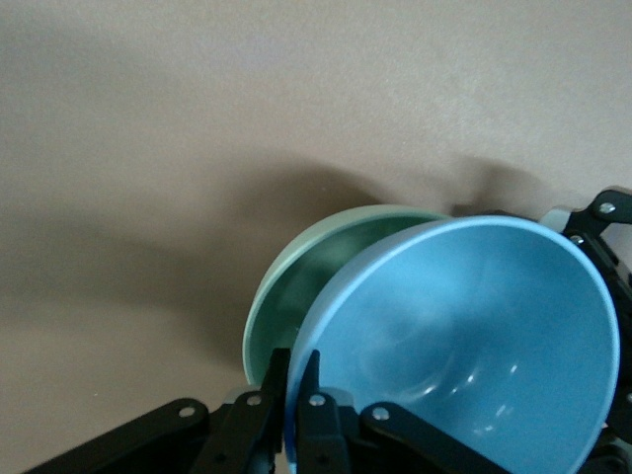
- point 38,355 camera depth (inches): 8.2
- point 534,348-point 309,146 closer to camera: point 534,348
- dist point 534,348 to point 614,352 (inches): 1.1
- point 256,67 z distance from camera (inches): 6.9
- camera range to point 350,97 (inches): 7.4
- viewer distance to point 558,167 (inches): 8.9
